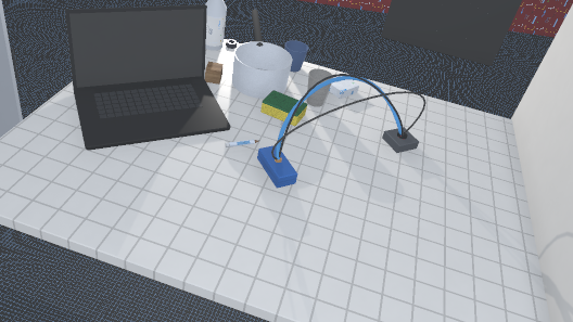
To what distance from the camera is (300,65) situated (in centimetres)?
156.6

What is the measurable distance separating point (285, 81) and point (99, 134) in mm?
546

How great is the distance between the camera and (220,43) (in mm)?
1596

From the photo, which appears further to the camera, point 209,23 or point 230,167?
point 209,23

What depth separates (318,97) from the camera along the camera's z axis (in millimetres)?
1419

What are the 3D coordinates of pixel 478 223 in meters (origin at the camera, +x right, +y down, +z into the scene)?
(0.445, 0.144, 1.190)

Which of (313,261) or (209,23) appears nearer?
(313,261)

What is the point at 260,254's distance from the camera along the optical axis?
3.333 feet

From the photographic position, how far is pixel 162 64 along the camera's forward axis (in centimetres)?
135.9

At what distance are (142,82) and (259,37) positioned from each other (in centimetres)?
38.3

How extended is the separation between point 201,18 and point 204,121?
0.291 metres

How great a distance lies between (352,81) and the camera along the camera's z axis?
1.536 meters

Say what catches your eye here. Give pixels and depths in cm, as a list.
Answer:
- box [343, 88]: 149.8 cm
- block [214, 73]: 142.8 cm
- laptop [141, 74]: 134.9 cm
- cup [296, 53]: 152.2 cm

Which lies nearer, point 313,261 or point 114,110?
point 313,261

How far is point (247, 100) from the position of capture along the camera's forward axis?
1.415 metres

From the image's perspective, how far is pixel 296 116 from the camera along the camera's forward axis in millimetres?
1335

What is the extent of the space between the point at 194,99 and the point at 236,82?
0.146 m

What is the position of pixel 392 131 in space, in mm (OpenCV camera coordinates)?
(288, -81, 1368)
